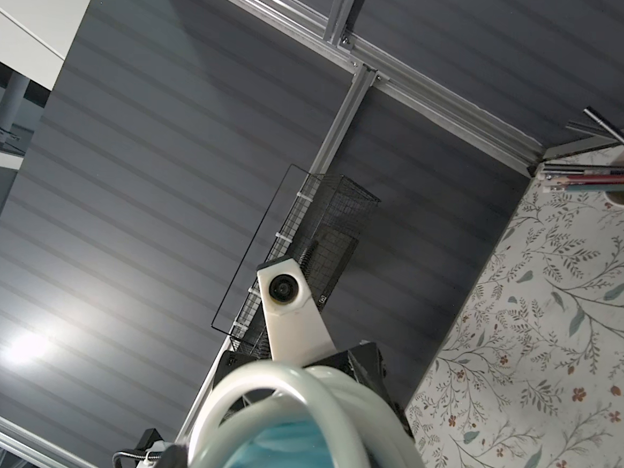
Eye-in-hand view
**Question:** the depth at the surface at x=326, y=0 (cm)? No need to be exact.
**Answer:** 68

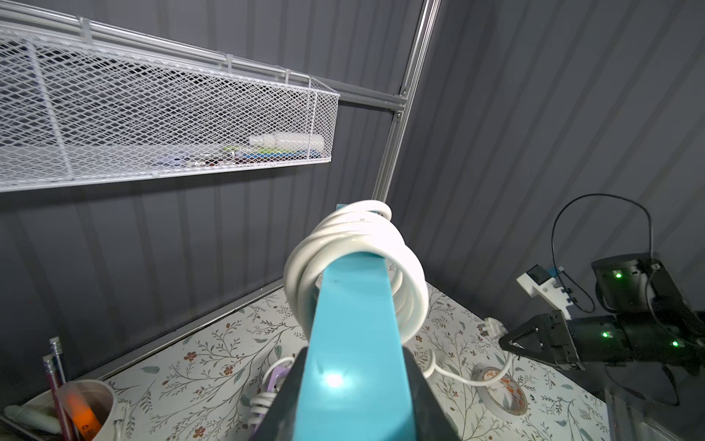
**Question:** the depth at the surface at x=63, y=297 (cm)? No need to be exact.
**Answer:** 35

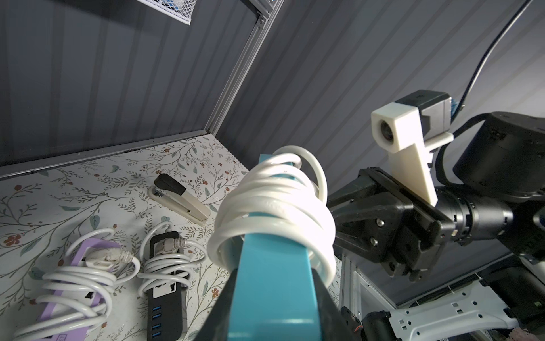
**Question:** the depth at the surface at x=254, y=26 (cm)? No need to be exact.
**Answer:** 62

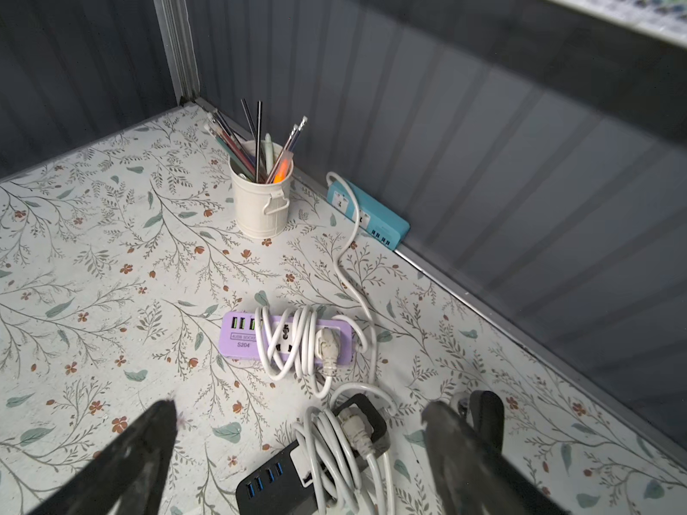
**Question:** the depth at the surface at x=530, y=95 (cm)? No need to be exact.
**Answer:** 33

